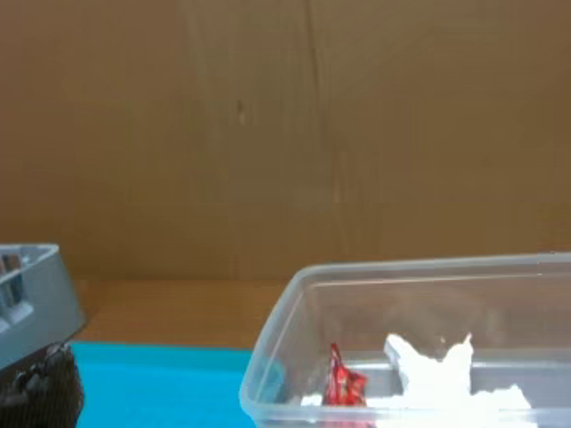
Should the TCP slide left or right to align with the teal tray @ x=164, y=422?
left
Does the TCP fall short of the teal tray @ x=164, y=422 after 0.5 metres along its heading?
no
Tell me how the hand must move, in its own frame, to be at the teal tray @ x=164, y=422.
left 0.142 metres, down 0.305 metres, forward 0.250 metres
